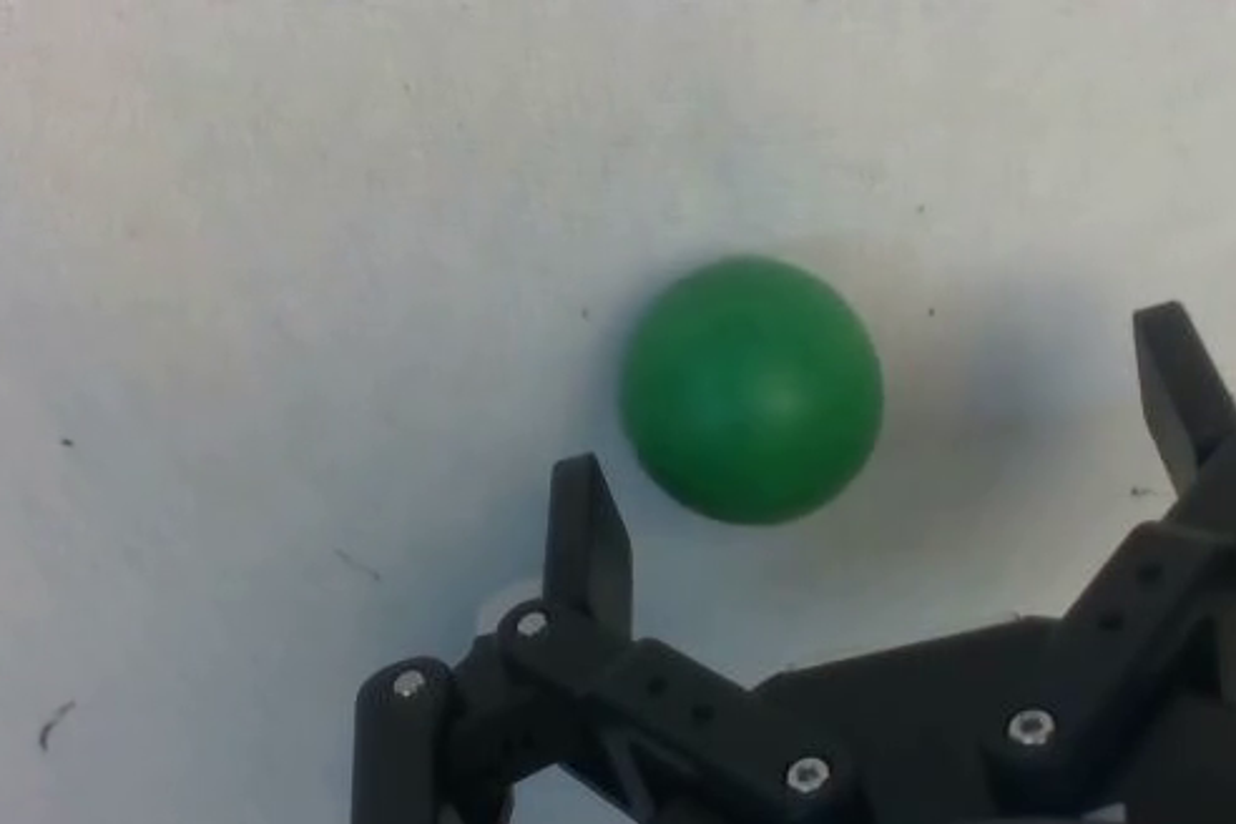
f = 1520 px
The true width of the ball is 1.7 in.
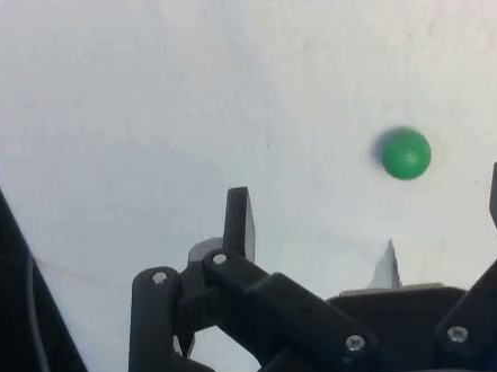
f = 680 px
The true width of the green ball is 1.6 in.
